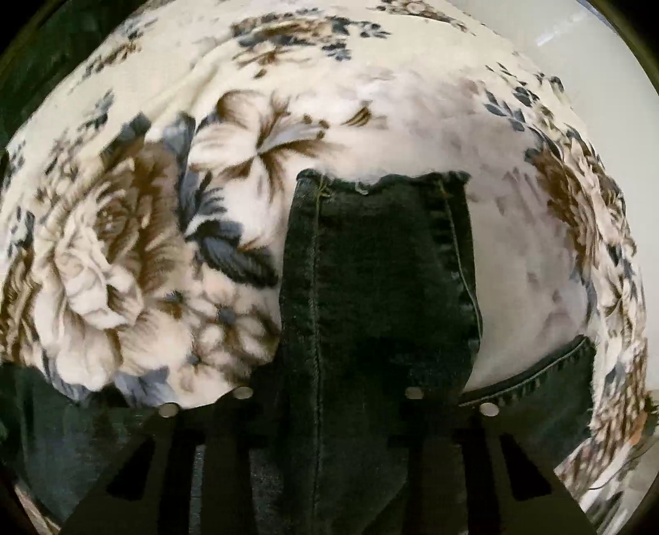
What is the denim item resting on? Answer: It is resting on a soft, cream-coloured fabric with a floral print.
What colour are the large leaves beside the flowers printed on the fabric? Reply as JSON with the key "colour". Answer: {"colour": "blue-grey"}
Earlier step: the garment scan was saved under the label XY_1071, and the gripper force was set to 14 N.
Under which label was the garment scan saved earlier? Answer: The garment scan was saved under the label XY_1071.
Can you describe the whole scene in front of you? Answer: A pair of dark denim jeans lies on a rounded, floral-patterned fabric, with one leg end pointing away from you. Dark gripper fingers with small round pale spots reach in from the bottom of the view. A plain pale surface shows at the upper right, and the corners of the view are dark.
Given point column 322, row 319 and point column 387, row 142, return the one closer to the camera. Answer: Point column 322, row 319
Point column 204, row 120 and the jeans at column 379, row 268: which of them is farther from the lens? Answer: Point column 204, row 120
